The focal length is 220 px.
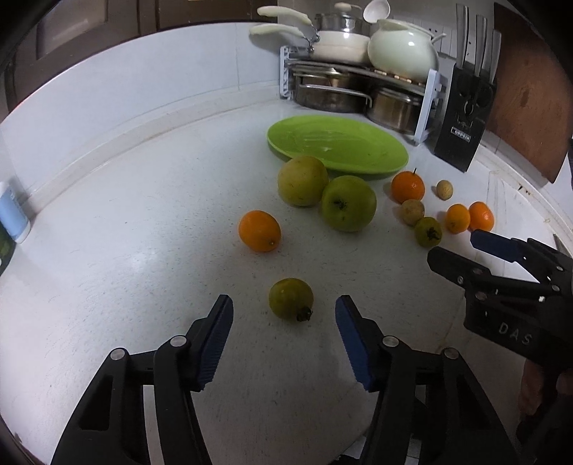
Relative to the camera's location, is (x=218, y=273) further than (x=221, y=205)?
No

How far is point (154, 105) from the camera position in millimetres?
349

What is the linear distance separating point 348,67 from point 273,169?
12.82 inches

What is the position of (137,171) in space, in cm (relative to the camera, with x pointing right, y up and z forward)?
(-23.7, 11.5, 28.7)

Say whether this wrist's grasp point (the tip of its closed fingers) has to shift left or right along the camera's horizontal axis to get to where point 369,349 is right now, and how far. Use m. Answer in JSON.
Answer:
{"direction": "right", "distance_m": 0.031}

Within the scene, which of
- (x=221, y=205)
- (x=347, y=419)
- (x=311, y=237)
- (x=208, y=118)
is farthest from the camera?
(x=208, y=118)

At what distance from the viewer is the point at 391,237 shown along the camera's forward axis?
0.639 ft

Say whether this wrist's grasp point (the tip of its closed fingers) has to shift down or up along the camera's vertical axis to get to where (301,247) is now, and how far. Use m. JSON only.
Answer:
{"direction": "up", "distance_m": 0.031}

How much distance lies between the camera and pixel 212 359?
0.250 ft

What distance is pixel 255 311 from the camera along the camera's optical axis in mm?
149

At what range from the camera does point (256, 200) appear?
0.228m

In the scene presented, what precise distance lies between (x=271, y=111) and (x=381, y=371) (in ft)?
1.736

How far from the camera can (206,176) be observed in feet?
0.862

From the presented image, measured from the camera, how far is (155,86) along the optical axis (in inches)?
12.64

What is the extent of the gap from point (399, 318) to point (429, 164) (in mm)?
312

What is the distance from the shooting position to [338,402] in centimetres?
10.6

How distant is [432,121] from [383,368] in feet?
1.748

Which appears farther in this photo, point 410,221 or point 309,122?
point 309,122

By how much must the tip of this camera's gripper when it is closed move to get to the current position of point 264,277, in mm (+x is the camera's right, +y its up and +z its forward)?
(-15, 8, 37)

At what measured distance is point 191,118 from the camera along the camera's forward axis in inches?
16.59

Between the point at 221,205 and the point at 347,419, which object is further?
the point at 221,205

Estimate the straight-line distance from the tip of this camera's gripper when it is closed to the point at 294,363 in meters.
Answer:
0.043

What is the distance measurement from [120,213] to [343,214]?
260mm

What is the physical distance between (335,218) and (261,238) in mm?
65

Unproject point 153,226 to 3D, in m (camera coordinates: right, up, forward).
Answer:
(-0.138, 0.017, 0.204)

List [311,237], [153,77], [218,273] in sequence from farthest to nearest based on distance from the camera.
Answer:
[153,77] > [311,237] > [218,273]

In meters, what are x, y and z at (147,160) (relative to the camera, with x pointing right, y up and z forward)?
(-0.237, 0.143, 0.310)
